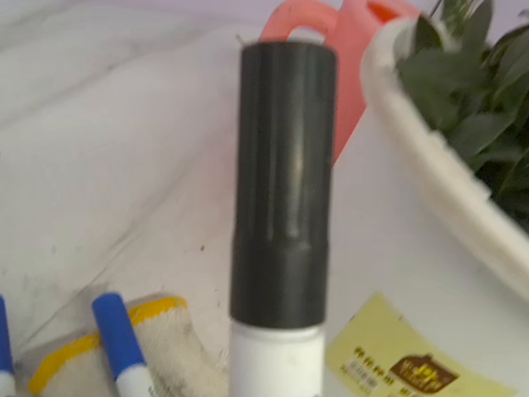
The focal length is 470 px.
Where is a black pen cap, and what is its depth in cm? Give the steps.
Pixel: (286, 73)
Edges: (236, 183), (329, 187)
Size in the image = sqrt((329 - 236)^2 + (187 - 183)^2) = 93 px
True size: about 1.2 cm
Distance = focal length * true size / size in the image = 470 * 1.2 / 93 = 6.1 cm
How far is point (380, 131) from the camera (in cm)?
15.4
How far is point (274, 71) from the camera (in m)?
0.056
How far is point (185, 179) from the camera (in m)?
0.297
